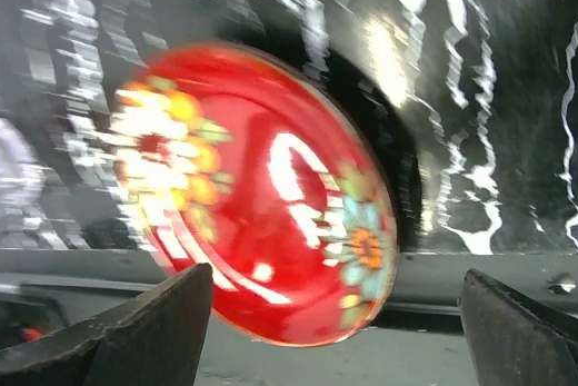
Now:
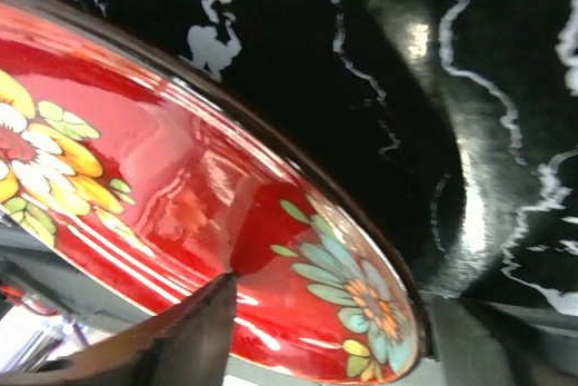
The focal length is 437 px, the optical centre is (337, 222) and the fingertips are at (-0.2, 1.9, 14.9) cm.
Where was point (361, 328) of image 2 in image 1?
[354, 281]
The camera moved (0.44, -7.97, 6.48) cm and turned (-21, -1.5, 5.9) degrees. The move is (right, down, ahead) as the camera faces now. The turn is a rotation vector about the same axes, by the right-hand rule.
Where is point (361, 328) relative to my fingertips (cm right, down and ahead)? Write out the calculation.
Same point in image 1: (354, 281)
Lens distortion: small
With the camera's turn undone = (354, 281) rotated by (21, 1.5, -5.9) degrees = (364, 116)
Shift in y = 116 − 328 = -212 px
Pixels from centre = 116 − 222 = -106 px
Depth = (focal length × move down − pixels from centre × move ahead) ÷ shift = (437 × (-7.97) − (-106) × 6.48) ÷ (-212) = (-3482.89 − (-686.88)) ÷ (-212) = -2796.01 ÷ (-212) = 13.2 cm
Right of the camera = (x − centre x) × depth ÷ focal length = (361 − 337) × 13.2 ÷ 437 = 0.7 cm
Down from the camera = (y − centre y) × depth ÷ focal length = (328 − 222) × 13.2 ÷ 437 = 3.2 cm
From the fingertips = (right, down, depth) − fingertips = (0.7, 3.2, 13.2) − (-0.2, 1.9, 14.9) = (0.9, 1.3, -1.7) cm
Would closing now pinch that exact spot? yes
